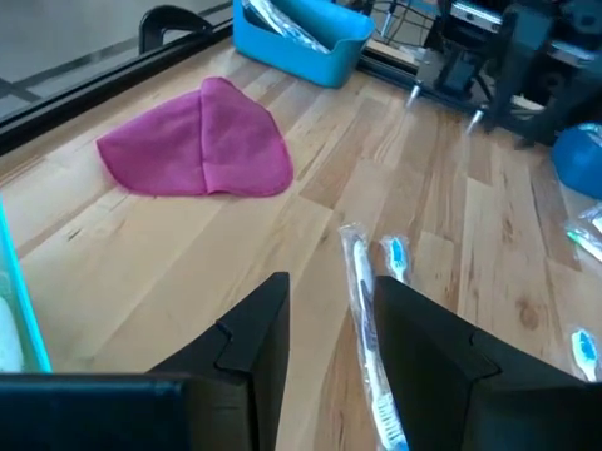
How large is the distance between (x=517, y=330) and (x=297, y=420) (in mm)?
213

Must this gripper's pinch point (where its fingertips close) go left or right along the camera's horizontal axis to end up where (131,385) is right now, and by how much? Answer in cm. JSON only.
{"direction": "left", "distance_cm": 2.4}

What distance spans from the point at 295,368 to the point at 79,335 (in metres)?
0.138

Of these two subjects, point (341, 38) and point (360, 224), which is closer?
point (360, 224)

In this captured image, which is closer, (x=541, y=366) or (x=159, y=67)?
(x=541, y=366)

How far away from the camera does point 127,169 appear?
0.355 meters

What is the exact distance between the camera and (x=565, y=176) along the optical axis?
57.0 cm

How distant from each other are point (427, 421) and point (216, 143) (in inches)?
14.98

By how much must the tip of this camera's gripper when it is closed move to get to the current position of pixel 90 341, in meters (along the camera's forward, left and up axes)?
(0.138, 0.139, -0.052)

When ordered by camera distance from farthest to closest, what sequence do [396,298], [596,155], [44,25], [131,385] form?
[44,25] > [596,155] > [396,298] > [131,385]

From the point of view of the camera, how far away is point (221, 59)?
23.07 inches

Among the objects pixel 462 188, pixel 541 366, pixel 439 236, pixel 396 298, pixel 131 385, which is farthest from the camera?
pixel 462 188

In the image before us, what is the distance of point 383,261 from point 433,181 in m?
0.172

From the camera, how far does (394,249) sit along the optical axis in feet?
1.190

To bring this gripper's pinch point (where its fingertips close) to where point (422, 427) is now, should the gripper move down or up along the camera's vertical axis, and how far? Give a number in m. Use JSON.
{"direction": "down", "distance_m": 0.018}

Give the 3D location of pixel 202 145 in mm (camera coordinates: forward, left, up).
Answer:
(409, 99, 80)

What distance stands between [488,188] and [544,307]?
18.2 centimetres

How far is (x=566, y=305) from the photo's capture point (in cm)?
38.6

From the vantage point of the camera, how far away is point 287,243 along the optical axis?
352 millimetres

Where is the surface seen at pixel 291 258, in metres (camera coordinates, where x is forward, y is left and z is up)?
(0.340, 0.008, -0.028)

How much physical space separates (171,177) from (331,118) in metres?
0.252

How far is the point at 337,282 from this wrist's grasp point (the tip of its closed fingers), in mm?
228

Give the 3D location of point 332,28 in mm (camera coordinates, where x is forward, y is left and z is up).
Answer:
(657, -52, 319)

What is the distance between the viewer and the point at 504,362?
0.062 m

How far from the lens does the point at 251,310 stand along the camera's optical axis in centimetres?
8.3

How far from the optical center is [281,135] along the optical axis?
0.477 meters

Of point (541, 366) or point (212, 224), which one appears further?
point (212, 224)
